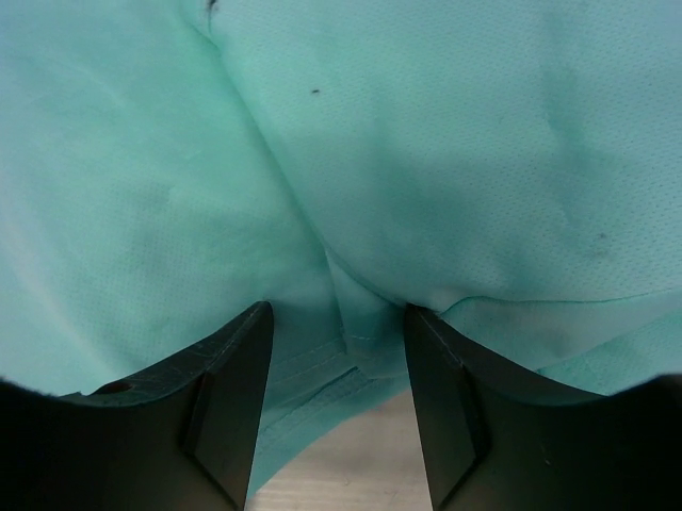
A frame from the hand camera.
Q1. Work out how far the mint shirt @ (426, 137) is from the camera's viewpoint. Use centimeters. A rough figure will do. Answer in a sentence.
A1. That's 13 cm.

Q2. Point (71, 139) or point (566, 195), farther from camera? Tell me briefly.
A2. Probably point (71, 139).

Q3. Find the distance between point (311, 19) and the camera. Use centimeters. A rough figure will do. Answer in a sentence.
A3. I'd estimate 14 cm.

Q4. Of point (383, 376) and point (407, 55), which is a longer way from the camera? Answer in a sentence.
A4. Point (383, 376) is more distant.

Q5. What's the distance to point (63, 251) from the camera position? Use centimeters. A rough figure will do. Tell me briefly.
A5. 16 cm or so.

